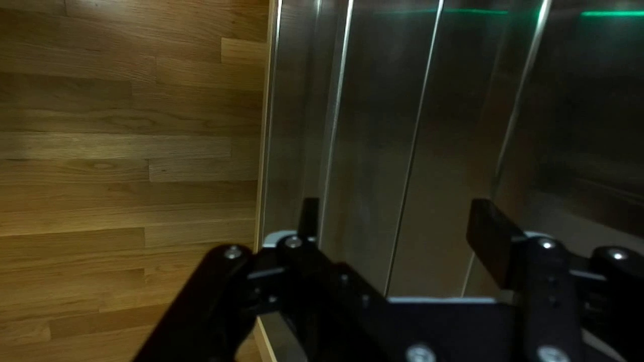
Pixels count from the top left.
The point at [81, 48] lies at roughly 73.2 centimeters from the camera.
The point at [474, 314] has a depth from the camera of 9.2 centimeters.
The distance from the camera to the point at [510, 284] comes out to 13.0 centimeters.
The distance from the camera to the point at [71, 210] is 82.4 centimeters.
In this image, the depth of the point at [56, 171] is roughly 78.7 centimeters.
The vector from the point at [83, 144] to the point at [97, 268] has a length of 30.9 centimeters.
